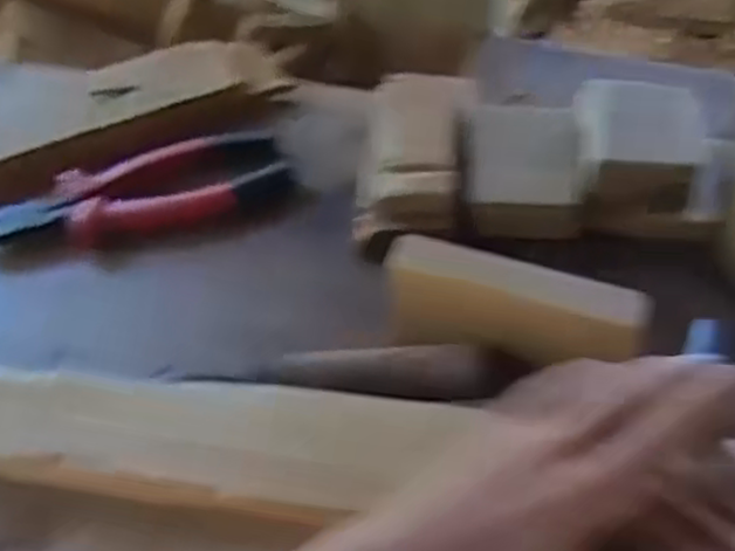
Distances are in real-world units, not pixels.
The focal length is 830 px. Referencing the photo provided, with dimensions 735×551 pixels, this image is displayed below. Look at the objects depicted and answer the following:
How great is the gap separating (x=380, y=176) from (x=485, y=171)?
6.1cm

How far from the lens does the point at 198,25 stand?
80.5 cm

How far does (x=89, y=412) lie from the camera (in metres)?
0.405

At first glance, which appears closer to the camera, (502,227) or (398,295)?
(398,295)

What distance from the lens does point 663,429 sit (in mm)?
300

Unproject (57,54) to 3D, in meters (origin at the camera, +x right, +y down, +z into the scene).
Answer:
(-0.239, -0.173, 0.711)

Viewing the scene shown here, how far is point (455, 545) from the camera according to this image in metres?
0.281

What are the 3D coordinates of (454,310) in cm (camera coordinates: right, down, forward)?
(4.5, 1.8, 40.9)

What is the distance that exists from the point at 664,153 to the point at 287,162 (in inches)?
9.10

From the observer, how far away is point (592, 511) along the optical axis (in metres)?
0.294

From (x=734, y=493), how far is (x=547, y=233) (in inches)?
7.69

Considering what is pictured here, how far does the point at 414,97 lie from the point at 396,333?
174 mm

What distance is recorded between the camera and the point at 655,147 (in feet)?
1.529

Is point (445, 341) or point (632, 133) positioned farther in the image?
point (632, 133)

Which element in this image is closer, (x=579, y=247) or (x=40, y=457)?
(x=40, y=457)

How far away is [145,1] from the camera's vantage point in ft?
2.388

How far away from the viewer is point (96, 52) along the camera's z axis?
72.6 centimetres

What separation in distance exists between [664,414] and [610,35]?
78.73 inches

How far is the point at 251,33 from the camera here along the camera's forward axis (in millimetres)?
754

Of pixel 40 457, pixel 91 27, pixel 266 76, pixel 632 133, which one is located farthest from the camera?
pixel 91 27

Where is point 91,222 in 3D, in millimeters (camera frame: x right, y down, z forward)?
(-155, -29, 508)

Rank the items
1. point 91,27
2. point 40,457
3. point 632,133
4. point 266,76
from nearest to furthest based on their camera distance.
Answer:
point 40,457 < point 632,133 < point 266,76 < point 91,27

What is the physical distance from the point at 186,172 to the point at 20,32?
0.810 ft
